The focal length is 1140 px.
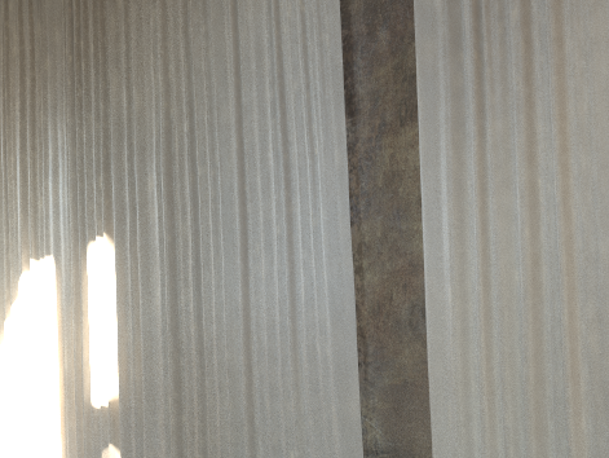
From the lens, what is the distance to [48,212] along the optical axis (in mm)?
15044

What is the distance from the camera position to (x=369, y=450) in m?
10.1

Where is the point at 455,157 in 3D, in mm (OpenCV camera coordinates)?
(1244, -578, 9456)

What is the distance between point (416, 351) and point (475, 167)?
5.57 ft

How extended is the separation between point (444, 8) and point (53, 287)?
7113 millimetres

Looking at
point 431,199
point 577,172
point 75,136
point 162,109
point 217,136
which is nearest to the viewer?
point 577,172

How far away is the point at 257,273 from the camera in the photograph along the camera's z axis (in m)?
11.4

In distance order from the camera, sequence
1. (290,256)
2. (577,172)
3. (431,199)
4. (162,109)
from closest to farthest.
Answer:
1. (577,172)
2. (431,199)
3. (290,256)
4. (162,109)

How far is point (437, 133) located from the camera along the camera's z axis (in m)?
9.67

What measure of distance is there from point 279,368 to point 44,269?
17.2ft

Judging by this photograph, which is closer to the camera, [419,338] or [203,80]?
[419,338]

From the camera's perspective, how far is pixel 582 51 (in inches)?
338

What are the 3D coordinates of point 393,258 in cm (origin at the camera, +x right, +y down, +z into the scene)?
(79, 26, 1015)

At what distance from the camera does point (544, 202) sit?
28.7ft

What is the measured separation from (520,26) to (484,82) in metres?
0.55

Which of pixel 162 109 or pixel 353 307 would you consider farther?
pixel 162 109

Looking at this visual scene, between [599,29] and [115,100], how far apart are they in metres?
6.95

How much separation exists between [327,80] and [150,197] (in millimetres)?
3141

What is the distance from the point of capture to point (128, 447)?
13018mm

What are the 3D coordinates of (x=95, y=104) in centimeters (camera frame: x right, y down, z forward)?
(-254, -148, 1425)

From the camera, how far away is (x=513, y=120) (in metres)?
9.08

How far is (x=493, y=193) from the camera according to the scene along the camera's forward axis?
9.04 metres

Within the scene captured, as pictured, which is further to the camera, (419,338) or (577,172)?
(419,338)
